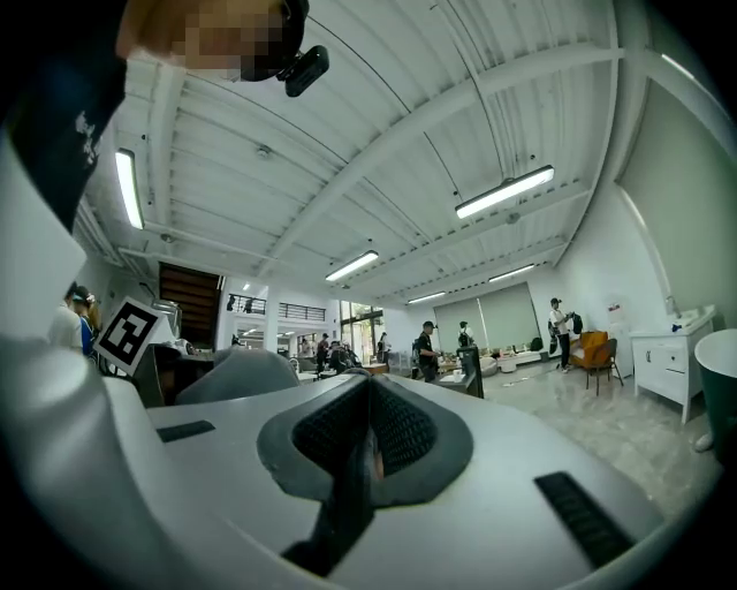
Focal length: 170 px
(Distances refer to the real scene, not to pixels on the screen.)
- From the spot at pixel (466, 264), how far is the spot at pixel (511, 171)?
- 261.4 cm
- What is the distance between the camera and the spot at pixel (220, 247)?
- 245.3 cm
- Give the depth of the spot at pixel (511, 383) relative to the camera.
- 295.1 cm
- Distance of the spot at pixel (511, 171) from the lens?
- 145.6 cm
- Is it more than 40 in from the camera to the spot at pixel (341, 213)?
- Yes
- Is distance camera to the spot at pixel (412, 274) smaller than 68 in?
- No
